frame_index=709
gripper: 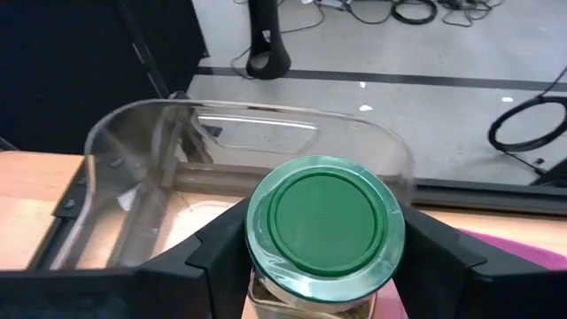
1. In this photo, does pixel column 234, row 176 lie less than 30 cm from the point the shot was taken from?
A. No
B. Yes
B
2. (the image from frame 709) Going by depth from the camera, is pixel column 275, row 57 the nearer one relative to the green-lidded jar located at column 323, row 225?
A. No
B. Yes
A
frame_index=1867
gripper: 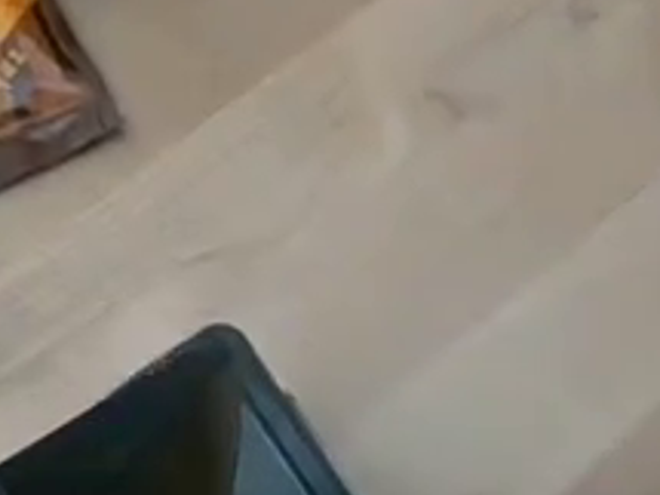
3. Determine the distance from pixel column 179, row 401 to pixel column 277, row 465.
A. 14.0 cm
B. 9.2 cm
B
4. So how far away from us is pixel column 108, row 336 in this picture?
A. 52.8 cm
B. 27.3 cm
B
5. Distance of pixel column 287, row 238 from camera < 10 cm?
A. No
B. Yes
A
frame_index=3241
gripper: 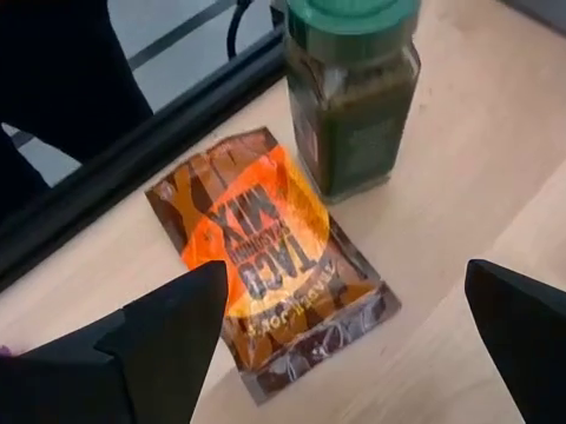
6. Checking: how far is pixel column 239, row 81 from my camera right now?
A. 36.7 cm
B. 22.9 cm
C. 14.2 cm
B
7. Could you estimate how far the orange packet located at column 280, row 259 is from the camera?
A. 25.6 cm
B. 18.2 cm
B
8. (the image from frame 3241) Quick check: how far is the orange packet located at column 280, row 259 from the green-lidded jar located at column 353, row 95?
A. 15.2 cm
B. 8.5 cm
B
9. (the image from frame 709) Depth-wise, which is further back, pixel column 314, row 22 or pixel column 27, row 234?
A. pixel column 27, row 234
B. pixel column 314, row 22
B
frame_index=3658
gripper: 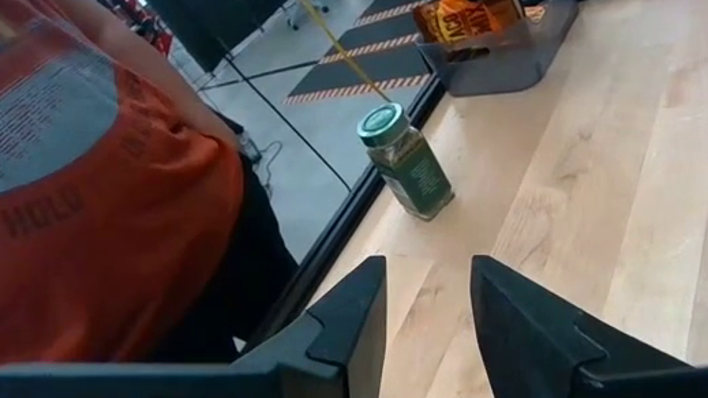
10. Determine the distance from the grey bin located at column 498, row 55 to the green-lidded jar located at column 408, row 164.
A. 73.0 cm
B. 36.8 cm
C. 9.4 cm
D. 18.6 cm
D
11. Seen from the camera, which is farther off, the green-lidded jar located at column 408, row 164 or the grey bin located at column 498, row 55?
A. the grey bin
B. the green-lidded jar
A
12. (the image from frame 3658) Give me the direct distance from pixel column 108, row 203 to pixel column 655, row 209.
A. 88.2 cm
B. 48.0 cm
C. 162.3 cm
B
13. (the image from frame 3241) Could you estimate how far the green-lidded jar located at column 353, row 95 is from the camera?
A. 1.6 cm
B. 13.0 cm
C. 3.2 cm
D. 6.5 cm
B
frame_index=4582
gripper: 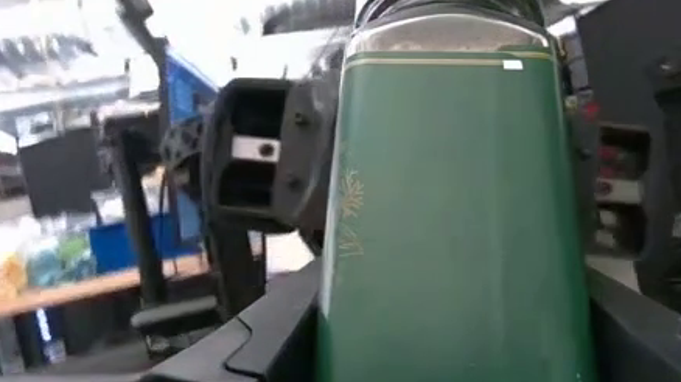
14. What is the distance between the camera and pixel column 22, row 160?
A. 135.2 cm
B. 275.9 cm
B
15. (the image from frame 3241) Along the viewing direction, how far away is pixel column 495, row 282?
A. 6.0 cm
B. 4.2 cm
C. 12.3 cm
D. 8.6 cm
D
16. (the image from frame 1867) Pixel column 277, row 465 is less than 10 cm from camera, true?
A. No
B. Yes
A
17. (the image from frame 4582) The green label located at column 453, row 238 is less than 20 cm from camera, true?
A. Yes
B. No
A
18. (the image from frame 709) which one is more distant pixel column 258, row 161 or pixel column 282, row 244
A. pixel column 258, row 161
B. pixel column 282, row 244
A
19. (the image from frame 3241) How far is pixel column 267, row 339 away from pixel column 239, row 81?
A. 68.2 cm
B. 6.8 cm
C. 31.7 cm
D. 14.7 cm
D
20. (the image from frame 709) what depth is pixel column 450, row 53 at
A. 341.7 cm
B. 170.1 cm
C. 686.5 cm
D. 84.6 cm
B
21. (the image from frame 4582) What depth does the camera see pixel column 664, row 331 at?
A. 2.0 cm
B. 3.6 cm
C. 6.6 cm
C
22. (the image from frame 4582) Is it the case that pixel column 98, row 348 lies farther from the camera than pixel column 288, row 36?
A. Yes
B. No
B
